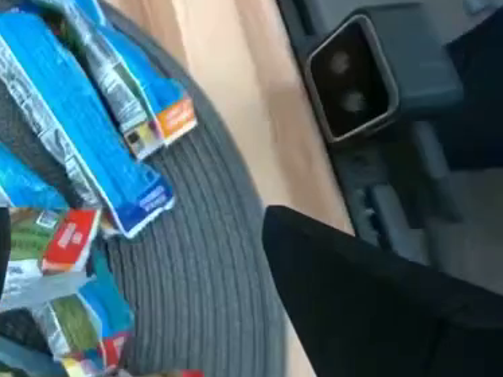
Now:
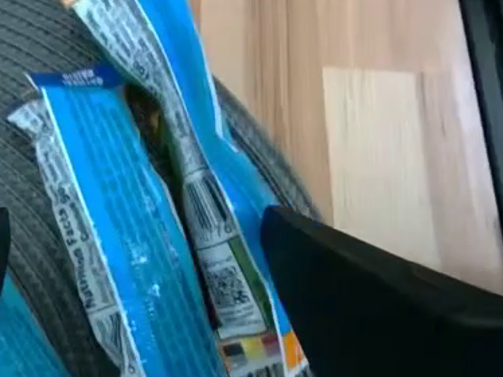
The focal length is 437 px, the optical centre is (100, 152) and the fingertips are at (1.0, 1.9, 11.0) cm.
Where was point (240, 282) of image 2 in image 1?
[125, 91]
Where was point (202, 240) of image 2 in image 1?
[99, 76]
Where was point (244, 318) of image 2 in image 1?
[132, 111]
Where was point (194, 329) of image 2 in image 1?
[102, 127]
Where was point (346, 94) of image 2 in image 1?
out of view
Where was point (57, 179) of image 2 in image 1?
[5, 67]
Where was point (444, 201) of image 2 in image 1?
[255, 42]
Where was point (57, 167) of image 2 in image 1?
[4, 59]
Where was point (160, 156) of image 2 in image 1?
[70, 44]
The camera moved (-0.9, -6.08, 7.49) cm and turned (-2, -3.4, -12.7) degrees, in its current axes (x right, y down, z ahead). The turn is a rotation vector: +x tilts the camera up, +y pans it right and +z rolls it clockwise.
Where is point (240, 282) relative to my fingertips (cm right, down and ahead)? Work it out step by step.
In image 1: (125, 91)
Lens distortion: small
With the camera's turn undone = (125, 91) rotated by (2, 3.4, 12.7) degrees = (166, 85)
Shift in y = 85 - 282 = -197 px
Pixels from centre = 85 - 152 = -67 px
Depth = (focal length × move down - pixels from centre × move ahead) / shift = (437 × (-6.08) - (-67) × 7.49) / (-197) = (-2656.96 - (-501.83)) / (-197) = -2155.13 / (-197) = 10.9 cm
Right of the camera = (x - centre x) × depth / focal length = (240 - 100) × 10.9 / 437 = 3.5 cm
Down from the camera = (y - centre y) × depth / focal length = (282 - 152) × 10.9 / 437 = 3.2 cm
From the fingertips = (right, down, depth) - fingertips = (3.5, 3.2, 10.9) - (1.0, 1.9, 11.0) = (2.5, 1.3, -0.1) cm
Between the fingers? maybe
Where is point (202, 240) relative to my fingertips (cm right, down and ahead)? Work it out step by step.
In image 1: (99, 76)
Lens distortion: small
With the camera's turn undone = (99, 76) rotated by (2, 3.4, 12.7) degrees = (143, 65)
Shift in y = 65 - 240 = -175 px
Pixels from centre = 65 - 152 = -87 px
Depth = (focal length × move down - pixels from centre × move ahead) / shift = (437 × (-6.08) - (-87) × 7.49) / (-175) = (-2656.96 - (-651.63)) / (-175) = -2005.33 / (-175) = 11.5 cm
Right of the camera = (x - centre x) × depth / focal length = (202 - 100) × 11.5 / 437 = 2.7 cm
Down from the camera = (y - centre y) × depth / focal length = (240 - 152) × 11.5 / 437 = 2.3 cm
From the fingertips = (right, down, depth) - fingertips = (2.7, 2.3, 11.5) - (1.0, 1.9, 11.0) = (1.7, 0.4, 0.5) cm
Between the fingers? yes
